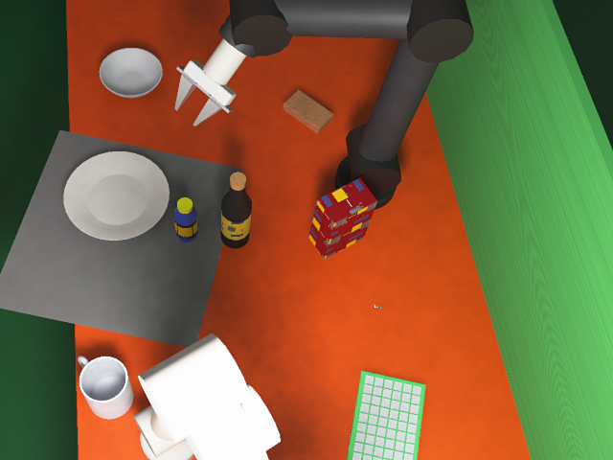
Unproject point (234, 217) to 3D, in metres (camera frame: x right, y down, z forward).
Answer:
(-0.141, -0.025, 1.512)

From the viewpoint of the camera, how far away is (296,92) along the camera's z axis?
1814 millimetres

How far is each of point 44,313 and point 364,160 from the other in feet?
2.33

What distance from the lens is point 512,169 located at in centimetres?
145.0

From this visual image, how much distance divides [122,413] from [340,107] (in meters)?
0.86

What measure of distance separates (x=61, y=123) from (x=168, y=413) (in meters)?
2.17

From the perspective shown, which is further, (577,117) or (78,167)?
(78,167)

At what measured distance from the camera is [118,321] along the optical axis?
5.022 ft

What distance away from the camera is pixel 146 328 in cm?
153.0

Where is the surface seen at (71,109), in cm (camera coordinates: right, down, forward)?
(-53.2, -27.2, 175.4)

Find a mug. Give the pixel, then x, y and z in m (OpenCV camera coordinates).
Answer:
(105,386), at (-0.379, 0.296, 1.465)

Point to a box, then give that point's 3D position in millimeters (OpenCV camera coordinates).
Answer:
[342,218], at (70, -23, 1508)

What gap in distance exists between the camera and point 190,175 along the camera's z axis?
1.71m

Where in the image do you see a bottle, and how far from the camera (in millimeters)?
[186,220], 1550 millimeters

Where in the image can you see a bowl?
[130, 72]

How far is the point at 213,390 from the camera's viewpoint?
79.7cm

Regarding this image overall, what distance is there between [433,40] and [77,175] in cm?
82.5

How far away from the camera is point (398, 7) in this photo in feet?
4.11

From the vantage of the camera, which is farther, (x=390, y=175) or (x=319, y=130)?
(x=319, y=130)

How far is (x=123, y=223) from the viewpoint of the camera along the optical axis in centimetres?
162.8

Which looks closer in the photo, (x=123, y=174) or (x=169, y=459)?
(x=169, y=459)
